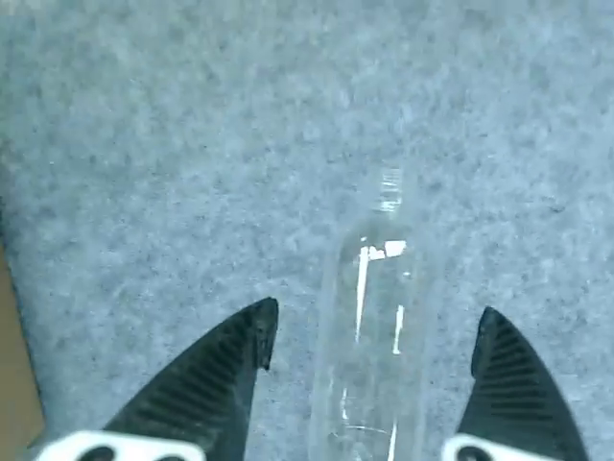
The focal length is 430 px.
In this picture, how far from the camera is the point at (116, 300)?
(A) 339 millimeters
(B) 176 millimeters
B
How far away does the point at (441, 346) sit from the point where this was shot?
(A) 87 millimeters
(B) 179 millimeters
B
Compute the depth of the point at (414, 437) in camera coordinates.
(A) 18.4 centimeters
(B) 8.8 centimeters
A
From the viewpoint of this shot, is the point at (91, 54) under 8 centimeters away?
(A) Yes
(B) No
B
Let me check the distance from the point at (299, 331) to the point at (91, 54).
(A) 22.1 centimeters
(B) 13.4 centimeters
B
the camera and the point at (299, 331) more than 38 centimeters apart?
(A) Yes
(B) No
B
